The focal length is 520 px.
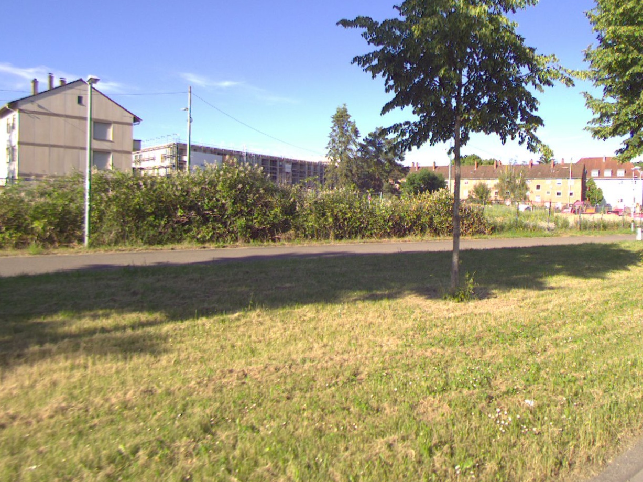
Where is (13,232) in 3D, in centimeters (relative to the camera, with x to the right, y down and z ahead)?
(-809, -25, 1445)

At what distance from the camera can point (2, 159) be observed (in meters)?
54.3

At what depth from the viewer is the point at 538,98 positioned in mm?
9138

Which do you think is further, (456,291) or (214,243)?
(214,243)

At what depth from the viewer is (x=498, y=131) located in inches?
358

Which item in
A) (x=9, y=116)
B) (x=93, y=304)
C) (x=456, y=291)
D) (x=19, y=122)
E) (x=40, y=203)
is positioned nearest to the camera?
(x=93, y=304)

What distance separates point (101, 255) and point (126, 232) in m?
2.15

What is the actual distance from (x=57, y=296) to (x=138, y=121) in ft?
167

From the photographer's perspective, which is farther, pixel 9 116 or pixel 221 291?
pixel 9 116

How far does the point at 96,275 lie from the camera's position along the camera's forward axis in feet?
32.0

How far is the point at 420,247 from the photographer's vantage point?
17.9m

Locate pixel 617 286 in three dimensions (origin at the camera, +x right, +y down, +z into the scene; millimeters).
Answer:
(5966, 899, 10108)

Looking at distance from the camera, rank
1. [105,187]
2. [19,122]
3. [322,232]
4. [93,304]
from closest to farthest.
1. [93,304]
2. [105,187]
3. [322,232]
4. [19,122]

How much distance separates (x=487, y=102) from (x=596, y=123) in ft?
33.4

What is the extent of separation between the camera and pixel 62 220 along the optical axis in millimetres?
14966

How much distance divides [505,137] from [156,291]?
6.64 m

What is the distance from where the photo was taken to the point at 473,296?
8.90 metres

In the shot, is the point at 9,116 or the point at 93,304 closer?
the point at 93,304

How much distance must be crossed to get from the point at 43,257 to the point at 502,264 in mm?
11260

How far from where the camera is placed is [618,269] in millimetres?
13283

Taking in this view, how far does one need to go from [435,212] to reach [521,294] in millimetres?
14922

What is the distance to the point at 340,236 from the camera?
20187mm

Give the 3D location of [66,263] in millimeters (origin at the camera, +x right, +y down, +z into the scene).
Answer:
(-5571, 450, 11956)
